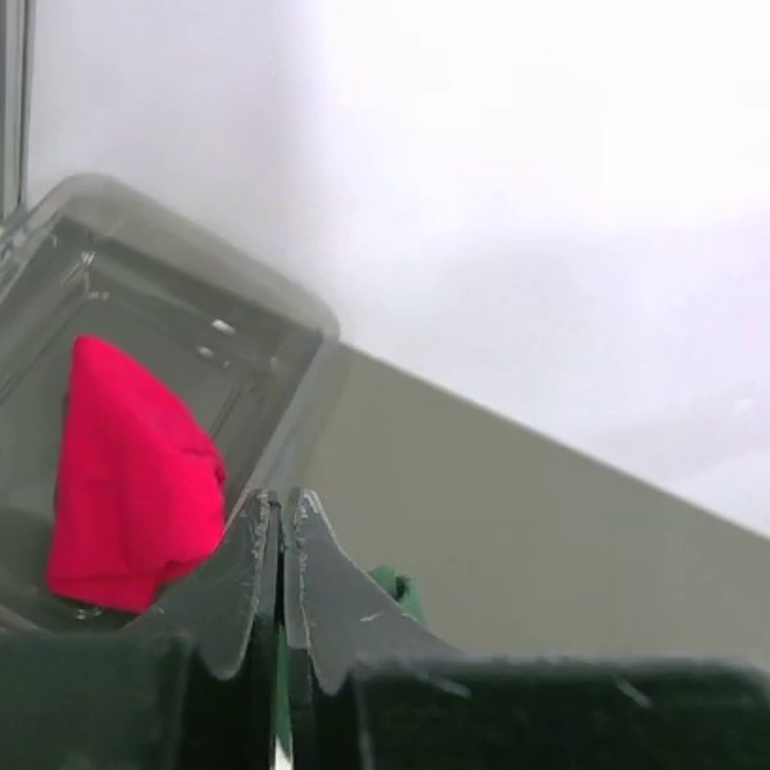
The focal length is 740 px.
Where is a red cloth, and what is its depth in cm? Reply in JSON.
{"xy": [142, 470], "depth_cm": 57.6}
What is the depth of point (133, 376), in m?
0.639
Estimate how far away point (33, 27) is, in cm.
62.4
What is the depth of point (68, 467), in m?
0.613
